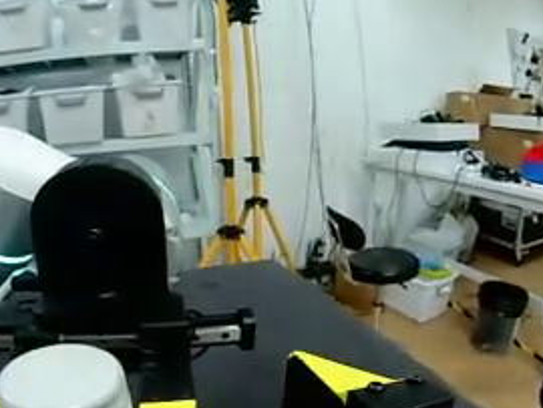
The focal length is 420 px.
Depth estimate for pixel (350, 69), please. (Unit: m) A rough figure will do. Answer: 2.7 m
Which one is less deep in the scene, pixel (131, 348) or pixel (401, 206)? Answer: pixel (131, 348)
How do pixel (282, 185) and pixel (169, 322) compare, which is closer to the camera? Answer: pixel (169, 322)
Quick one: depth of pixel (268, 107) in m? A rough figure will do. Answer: 2.5 m
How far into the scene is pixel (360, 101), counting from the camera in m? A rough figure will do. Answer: 2.7 m
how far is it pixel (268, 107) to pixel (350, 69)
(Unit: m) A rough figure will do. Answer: 0.7 m
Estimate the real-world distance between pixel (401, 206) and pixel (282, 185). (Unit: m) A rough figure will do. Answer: 0.9 m
